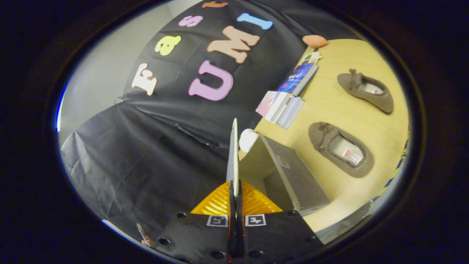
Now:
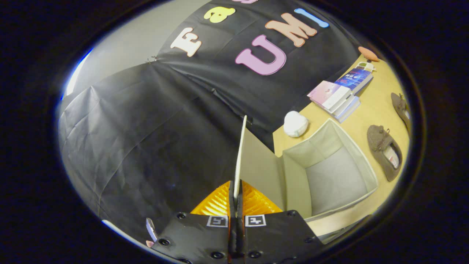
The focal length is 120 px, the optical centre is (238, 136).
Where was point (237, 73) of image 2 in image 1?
[194, 104]
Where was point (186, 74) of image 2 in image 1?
[150, 114]
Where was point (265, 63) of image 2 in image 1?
[214, 89]
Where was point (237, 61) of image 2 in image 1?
[190, 92]
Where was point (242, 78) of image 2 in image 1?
[199, 108]
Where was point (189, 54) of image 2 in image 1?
[148, 93]
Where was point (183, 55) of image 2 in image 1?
[143, 94]
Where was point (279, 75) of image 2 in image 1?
[229, 97]
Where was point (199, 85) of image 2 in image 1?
[163, 122]
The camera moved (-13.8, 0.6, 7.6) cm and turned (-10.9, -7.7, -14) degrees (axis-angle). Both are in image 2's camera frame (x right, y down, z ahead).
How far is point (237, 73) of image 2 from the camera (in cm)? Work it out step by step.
Match in image 1: (194, 104)
Lens distortion: too large to triangulate
Depth by eye ≈ 75.8 cm
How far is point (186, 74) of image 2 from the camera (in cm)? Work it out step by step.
Match in image 1: (150, 114)
Lens distortion: too large to triangulate
Depth by eye ≈ 78.2 cm
